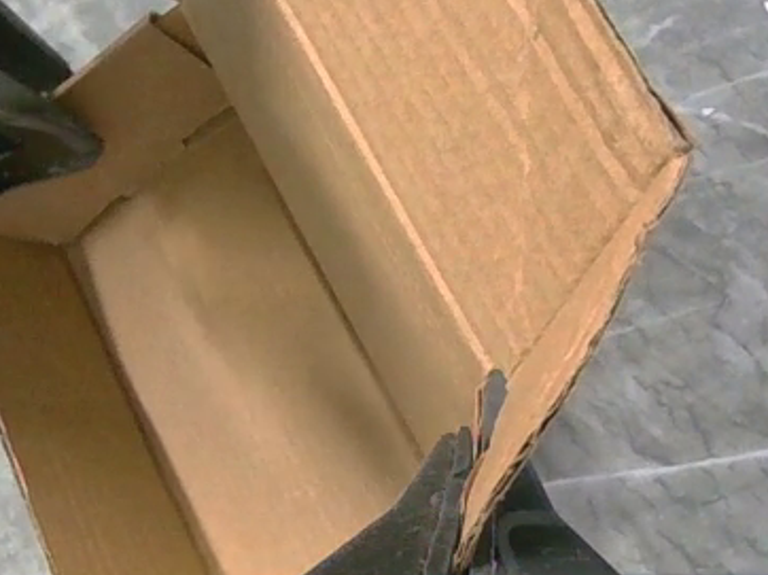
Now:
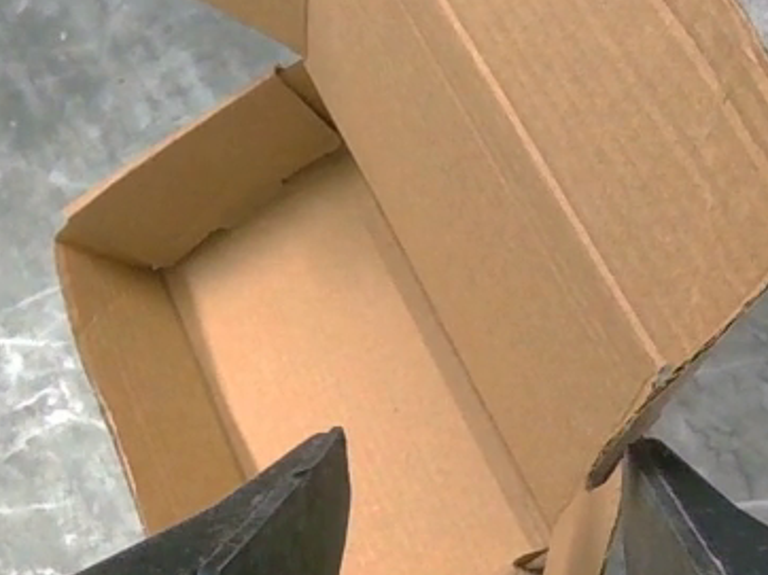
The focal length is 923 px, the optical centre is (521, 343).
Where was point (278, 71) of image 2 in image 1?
[154, 19]
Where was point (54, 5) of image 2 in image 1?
out of view
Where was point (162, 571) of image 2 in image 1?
on the gripper
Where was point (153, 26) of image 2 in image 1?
out of view
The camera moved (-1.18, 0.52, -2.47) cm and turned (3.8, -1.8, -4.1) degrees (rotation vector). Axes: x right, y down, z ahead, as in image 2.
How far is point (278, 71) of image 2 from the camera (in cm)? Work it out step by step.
Match in image 1: (154, 19)
Lens distortion: small
Without the rotation = (154, 19) rotated by (-3.8, 1.8, 4.1) degrees = (216, 66)
Parallax in x = 216 - 278 = -62 px
Pixels from centre = 216 - 521 = -305 px
Depth = (focal length * move right - pixels from centre * move ahead) / parallax = (923 * (-1.18) - (-305) * (-2.47)) / (-62) = (-1089.14 - 753.35) / (-62) = -1842.49 / (-62) = 29.7 cm
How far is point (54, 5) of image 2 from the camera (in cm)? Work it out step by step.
Match in image 1: out of view, so can't triangulate
Depth: about 41.1 cm
